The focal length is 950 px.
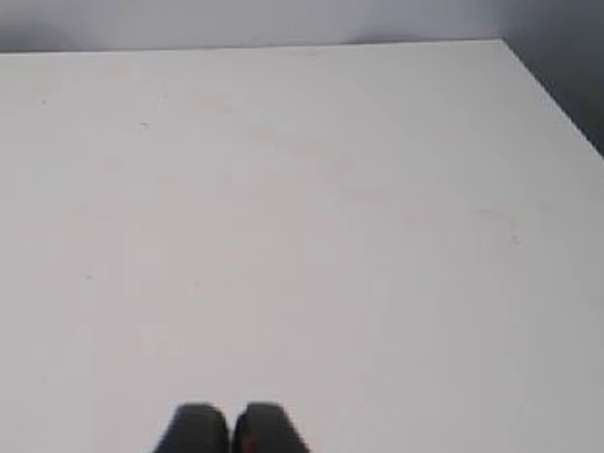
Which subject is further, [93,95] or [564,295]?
[93,95]

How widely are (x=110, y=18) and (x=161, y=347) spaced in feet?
1.337

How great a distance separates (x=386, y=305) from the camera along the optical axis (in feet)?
1.547

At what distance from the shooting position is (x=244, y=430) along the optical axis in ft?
0.357

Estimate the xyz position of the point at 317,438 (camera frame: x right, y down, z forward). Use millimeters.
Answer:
(6, 87, 388)

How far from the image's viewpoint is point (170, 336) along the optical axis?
0.440 m

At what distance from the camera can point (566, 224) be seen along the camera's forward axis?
1.801 feet

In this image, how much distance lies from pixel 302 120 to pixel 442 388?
0.914 ft

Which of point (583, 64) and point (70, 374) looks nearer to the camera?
point (70, 374)

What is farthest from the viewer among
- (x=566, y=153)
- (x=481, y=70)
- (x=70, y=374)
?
(x=481, y=70)

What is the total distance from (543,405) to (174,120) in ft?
1.092

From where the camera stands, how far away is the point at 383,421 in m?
0.399

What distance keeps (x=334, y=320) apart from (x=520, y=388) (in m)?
0.090

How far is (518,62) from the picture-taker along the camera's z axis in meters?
0.759

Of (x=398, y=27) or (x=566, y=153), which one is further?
(x=398, y=27)

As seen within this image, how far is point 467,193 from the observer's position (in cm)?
57.4

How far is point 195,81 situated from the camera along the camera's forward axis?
0.705m

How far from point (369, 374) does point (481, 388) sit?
0.158 feet

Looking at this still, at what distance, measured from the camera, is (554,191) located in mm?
582

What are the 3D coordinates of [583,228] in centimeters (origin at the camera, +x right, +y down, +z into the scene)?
(15.5, 0.1, 54.6)

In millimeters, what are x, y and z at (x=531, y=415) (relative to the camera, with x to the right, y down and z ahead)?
(96, 79, 408)

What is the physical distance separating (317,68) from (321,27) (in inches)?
2.45

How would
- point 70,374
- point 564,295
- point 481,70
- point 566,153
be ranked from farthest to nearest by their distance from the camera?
point 481,70 → point 566,153 → point 564,295 → point 70,374
